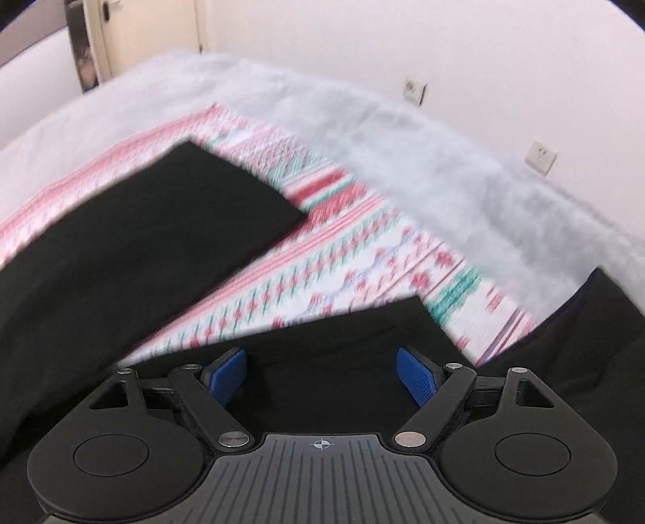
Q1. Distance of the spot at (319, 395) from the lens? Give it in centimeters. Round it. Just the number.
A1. 13

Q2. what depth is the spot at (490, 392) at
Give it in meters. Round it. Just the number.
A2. 0.08

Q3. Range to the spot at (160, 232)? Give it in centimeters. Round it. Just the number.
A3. 22

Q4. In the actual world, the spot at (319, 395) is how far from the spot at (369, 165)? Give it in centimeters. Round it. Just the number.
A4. 23

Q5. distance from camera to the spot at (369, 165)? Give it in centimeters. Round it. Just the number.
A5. 28

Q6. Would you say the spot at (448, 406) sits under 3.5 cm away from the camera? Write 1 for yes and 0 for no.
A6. 0

